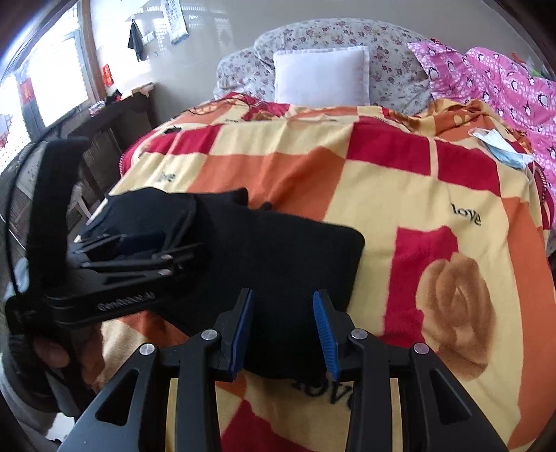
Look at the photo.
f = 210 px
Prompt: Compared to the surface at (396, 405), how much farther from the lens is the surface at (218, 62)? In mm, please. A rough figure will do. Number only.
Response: 936

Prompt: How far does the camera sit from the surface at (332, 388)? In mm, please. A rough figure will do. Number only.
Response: 117

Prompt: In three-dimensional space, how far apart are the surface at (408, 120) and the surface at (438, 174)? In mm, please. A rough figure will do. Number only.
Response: 408

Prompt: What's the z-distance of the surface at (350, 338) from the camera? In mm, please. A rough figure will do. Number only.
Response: 75

